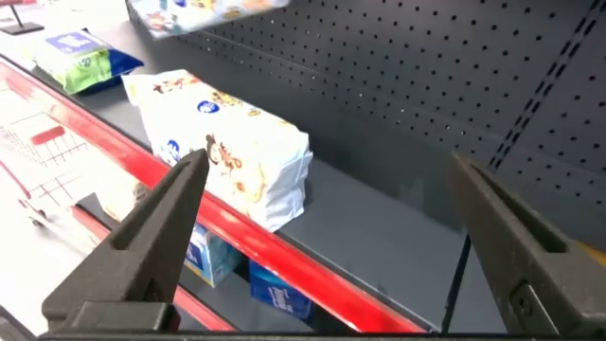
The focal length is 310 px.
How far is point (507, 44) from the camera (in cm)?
38.4
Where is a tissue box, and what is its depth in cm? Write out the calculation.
Pixel: (272, 292)
Edges: (250, 276), (309, 316)
Apparent span = √((309 - 250)² + (316 - 276)²) = 71 px
Physical span ≈ 15.0 cm
Depth = focal length · physical span / apparent span = 310 · 15.0 / 71 = 65.5 cm
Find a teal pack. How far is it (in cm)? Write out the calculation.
Pixel: (85, 64)
Edges: (39, 41), (115, 83)
Apparent span = √((115 - 39)² + (83 - 41)²) = 87 px
Physical span ≈ 14.8 cm
Depth = focal length · physical span / apparent span = 310 · 14.8 / 87 = 52.7 cm
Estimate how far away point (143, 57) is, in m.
0.66
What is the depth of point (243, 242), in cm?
36.3
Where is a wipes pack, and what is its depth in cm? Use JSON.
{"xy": [196, 118], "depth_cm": 31.9}
